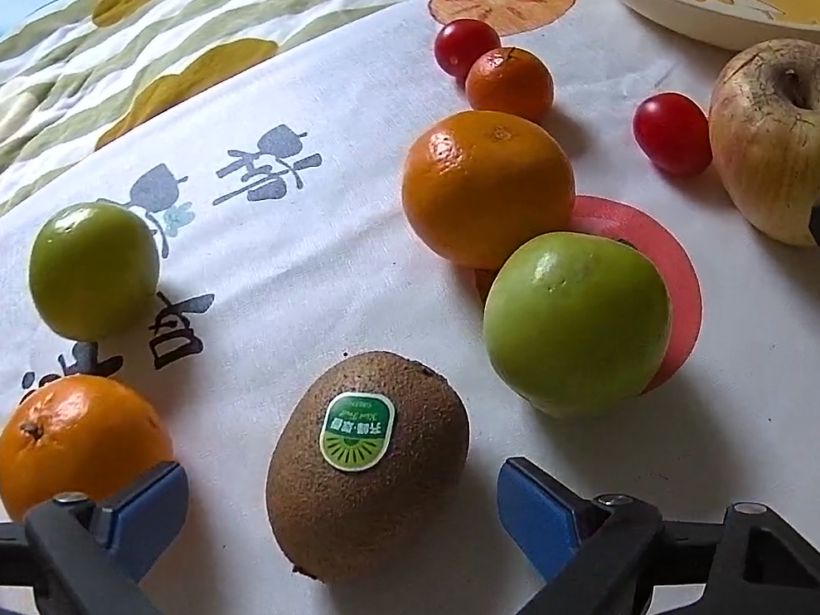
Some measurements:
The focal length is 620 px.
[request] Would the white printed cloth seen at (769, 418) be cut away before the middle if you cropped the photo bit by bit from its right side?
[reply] Yes
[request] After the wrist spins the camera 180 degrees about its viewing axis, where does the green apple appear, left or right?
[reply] Left
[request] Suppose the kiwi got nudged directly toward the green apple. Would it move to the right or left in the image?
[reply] Right
